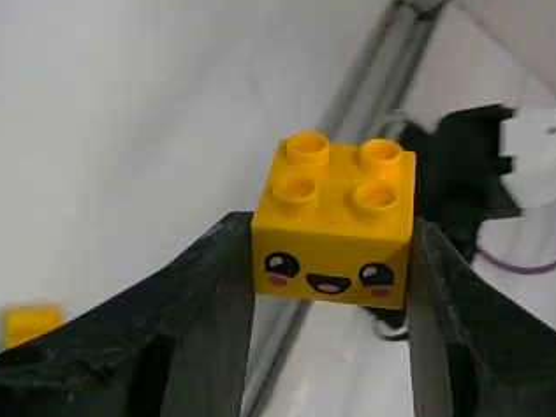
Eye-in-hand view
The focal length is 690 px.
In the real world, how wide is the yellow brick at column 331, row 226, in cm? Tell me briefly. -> The real-world width of the yellow brick at column 331, row 226 is close to 3.2 centimeters.
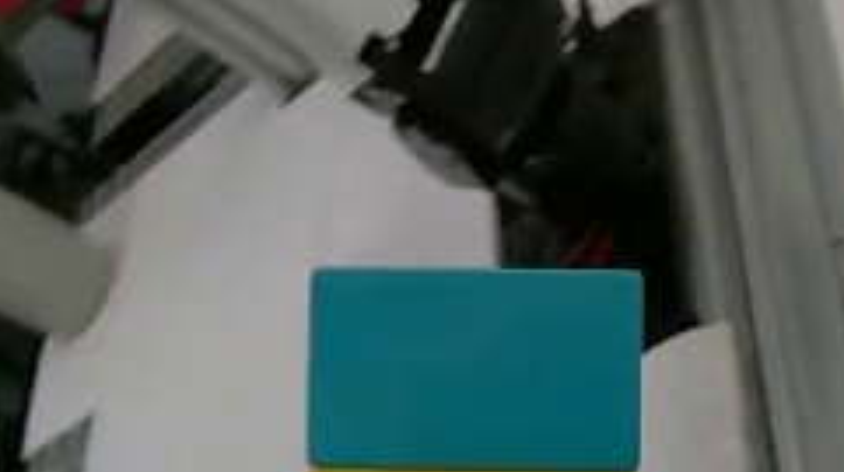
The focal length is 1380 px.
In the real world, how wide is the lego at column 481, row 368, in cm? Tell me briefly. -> The real-world width of the lego at column 481, row 368 is close to 1.9 centimeters.
